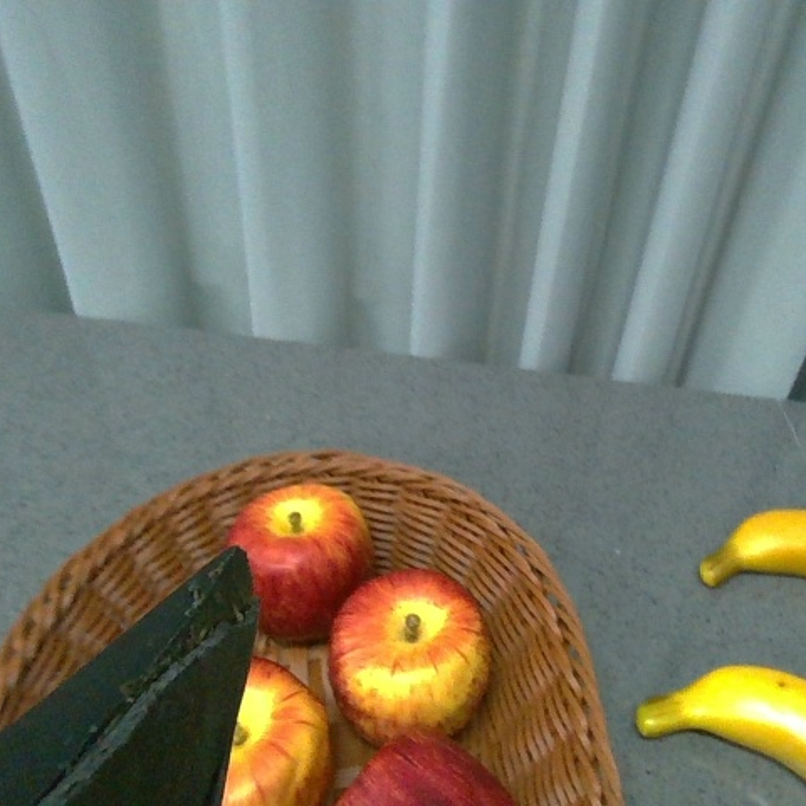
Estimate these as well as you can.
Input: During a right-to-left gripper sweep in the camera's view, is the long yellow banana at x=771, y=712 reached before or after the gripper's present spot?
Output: before
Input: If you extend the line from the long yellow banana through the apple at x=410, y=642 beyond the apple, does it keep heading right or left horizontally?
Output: left
